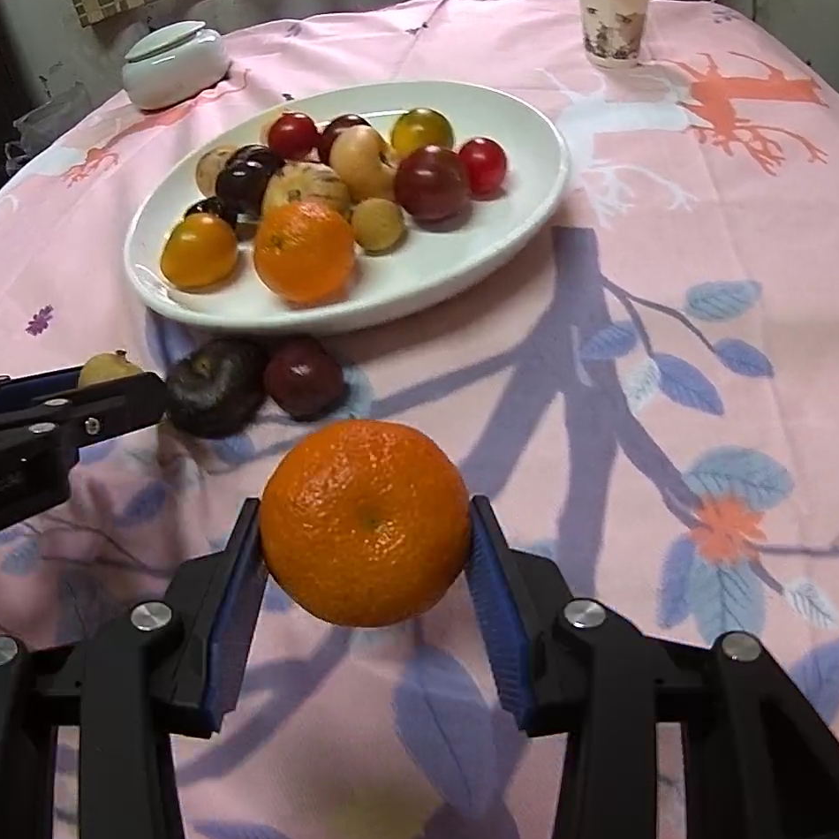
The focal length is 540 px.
whats closer to the camera the orange or the round worktop
Reply in plain English. -> Of the orange and the round worktop, the lower depth value goes to the orange.
Grasp planning: width of the orange (centimeters)? Reply in plain English. -> Edge to edge, the orange spans 4.2 cm.
Length of the straight line joining the orange seen at (366, 522) and the round worktop seen at (775, 221) (centimeters)? Reply in plain English. -> The direct distance between the orange and the round worktop works out to 27.5 cm.
